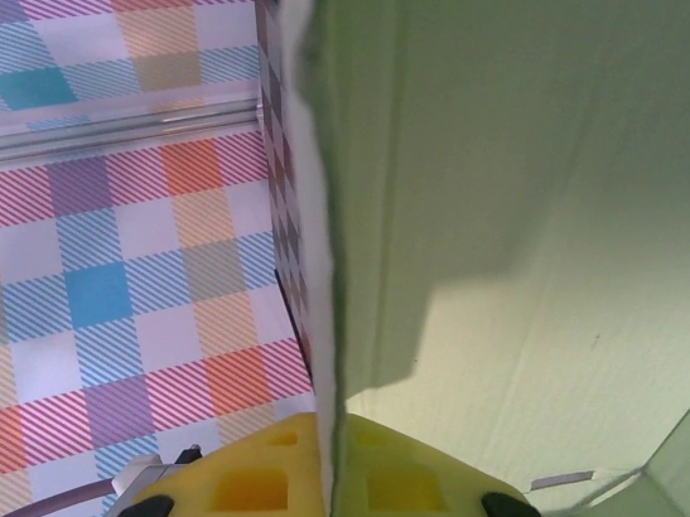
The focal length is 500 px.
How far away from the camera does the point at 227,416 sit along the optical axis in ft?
2.406

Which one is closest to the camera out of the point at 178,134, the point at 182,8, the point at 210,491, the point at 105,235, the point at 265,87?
the point at 210,491

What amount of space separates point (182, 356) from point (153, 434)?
0.385 feet

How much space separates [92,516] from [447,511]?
76.3 cm

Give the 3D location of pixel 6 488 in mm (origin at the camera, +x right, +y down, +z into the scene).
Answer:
(-463, 316, 652)

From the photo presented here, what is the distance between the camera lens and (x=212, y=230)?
0.784 meters

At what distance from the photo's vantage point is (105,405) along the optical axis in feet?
2.292

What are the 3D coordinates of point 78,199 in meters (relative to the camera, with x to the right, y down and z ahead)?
(-0.414, -0.091, 0.746)

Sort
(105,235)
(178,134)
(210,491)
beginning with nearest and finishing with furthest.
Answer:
(210,491), (105,235), (178,134)

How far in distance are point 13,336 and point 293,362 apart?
16.18 inches

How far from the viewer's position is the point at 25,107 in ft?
2.160

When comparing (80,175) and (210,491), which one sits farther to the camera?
(80,175)

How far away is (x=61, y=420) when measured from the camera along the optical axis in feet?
2.238

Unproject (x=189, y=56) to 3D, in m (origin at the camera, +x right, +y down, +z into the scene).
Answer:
(-0.208, -0.271, 0.648)

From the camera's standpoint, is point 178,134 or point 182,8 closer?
point 182,8

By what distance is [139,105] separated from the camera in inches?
28.81

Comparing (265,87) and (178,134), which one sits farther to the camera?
(178,134)

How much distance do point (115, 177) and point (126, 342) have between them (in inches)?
10.29

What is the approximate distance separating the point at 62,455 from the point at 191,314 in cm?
26.2

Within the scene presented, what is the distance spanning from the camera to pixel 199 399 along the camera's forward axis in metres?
0.729

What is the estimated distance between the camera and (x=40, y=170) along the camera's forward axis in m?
0.742

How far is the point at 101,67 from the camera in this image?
24.48 inches

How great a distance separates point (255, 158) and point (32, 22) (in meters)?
0.372
